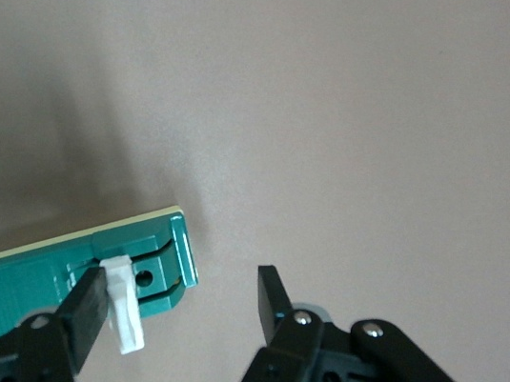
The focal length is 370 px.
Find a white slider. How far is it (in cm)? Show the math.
Position in the image: (125, 320)
Endpoints: (115, 257), (130, 351)
Apparent span = sqrt((130 - 115)**2 + (351 - 257)**2) = 95 px
Actual span ~ 4.1 cm
Depth = focal length * actual span / apparent span = 370 * 4.1 / 95 = 16.0 cm
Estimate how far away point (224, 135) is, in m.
0.240
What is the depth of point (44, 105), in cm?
21.4
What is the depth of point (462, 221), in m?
0.285
